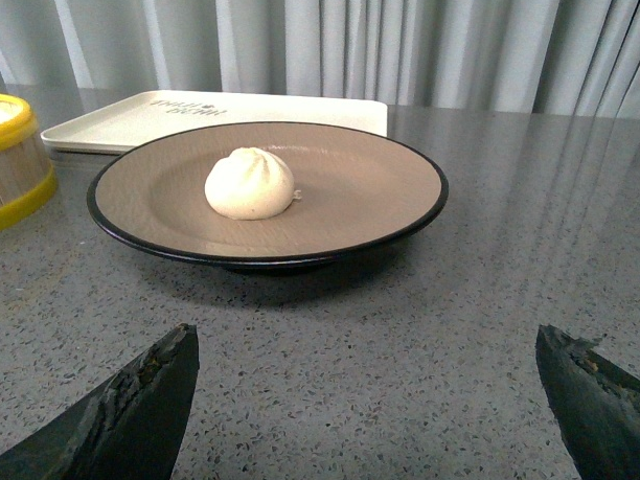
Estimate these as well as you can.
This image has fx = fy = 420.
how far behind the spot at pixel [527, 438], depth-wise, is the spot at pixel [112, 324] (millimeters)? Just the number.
55
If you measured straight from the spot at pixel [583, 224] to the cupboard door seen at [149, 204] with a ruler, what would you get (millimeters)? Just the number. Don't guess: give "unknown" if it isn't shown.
unknown
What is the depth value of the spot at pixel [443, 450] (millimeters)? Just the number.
156
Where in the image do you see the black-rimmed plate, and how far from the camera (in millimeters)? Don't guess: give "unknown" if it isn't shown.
[356, 186], 309 millimetres
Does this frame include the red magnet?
No
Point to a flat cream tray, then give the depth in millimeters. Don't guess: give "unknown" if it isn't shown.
[126, 118], 584 millimetres
